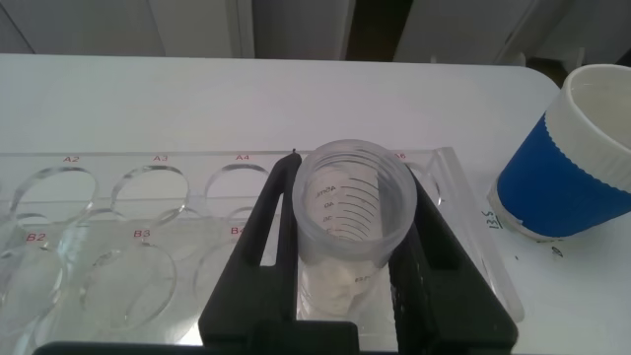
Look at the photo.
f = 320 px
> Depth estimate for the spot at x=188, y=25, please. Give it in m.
0.81 m
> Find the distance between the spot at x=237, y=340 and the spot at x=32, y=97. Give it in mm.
277 mm
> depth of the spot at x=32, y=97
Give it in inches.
9 in
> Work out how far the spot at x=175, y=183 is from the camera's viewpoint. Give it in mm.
139 mm
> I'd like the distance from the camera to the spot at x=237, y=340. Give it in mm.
63 mm
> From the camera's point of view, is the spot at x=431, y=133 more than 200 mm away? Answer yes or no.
yes
